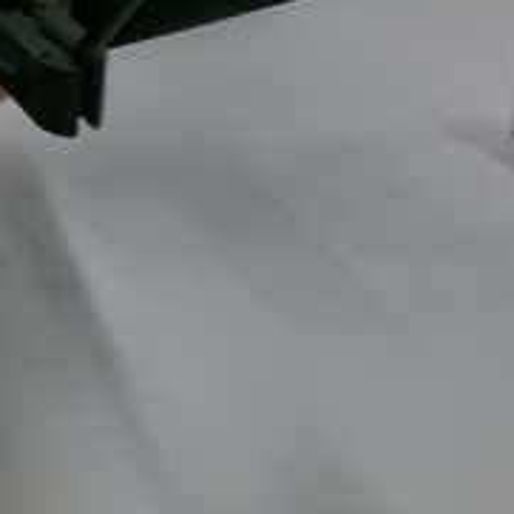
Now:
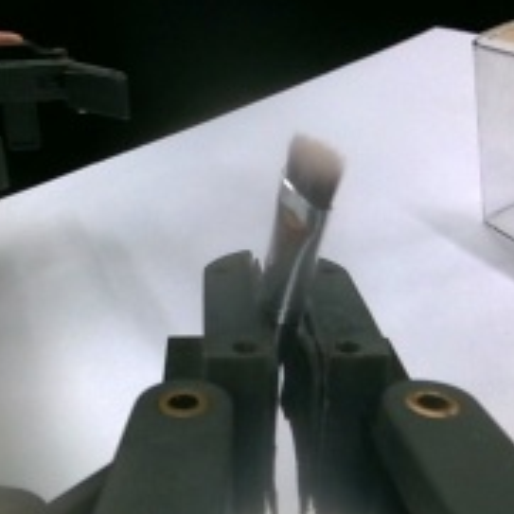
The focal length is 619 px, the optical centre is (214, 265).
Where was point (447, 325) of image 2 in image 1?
[475, 226]
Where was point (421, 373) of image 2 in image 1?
[449, 271]
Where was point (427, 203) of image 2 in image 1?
[447, 111]
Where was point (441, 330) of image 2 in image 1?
[469, 231]
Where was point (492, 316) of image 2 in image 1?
out of view
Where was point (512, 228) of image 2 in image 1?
out of view
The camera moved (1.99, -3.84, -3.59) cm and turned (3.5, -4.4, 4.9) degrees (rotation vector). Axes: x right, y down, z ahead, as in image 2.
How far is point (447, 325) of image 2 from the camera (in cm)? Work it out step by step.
Match in image 1: (475, 226)
Lens distortion: small
Without the rotation = (475, 226) rotated by (-3.5, 4.4, -4.9) degrees = (529, 238)
Shift in y = 238 − 325 = -87 px
Pixels from centre = 238 − 265 = -27 px
Depth = (focal length × move down − pixels from centre × move ahead) / shift = (619 × (-3.84) − (-27) × (-3.59)) / (-87) = (-2376.96 − 96.93) / (-87) = -2473.89 / (-87) = 28.4 cm
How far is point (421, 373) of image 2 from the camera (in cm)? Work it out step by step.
Match in image 1: (449, 271)
Lens distortion: small
Without the rotation = (449, 271) rotated by (-3.5, 4.4, -4.9) degrees = (507, 287)
Shift in x = 507 − 421 = 86 px
Pixels from centre = 507 − 214 = 293 px
Depth = (focal length × move right − pixels from centre × move ahead) / shift = (619 × 1.99 − 293 × (-3.59)) / 86 = (1231.81 − (-1051.87)) / 86 = 2283.68 / 86 = 26.6 cm
